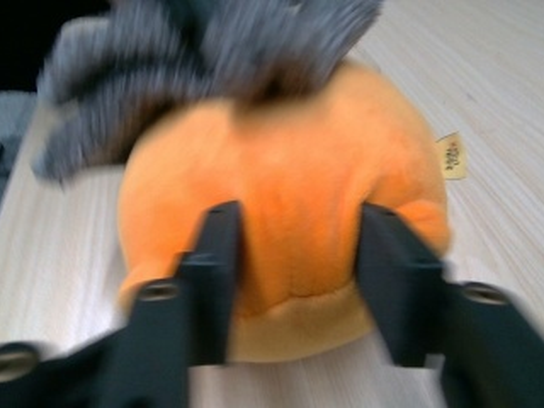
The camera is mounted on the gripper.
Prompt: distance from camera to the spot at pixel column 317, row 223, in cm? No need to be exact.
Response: 9

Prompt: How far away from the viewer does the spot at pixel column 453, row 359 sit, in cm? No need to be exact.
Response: 7

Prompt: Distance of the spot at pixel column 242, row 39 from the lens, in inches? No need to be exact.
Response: 4

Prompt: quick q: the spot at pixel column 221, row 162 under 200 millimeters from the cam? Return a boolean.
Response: true

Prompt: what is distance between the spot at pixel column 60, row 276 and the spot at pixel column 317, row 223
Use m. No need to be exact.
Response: 0.15

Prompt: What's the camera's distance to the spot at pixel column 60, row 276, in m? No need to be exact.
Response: 0.18

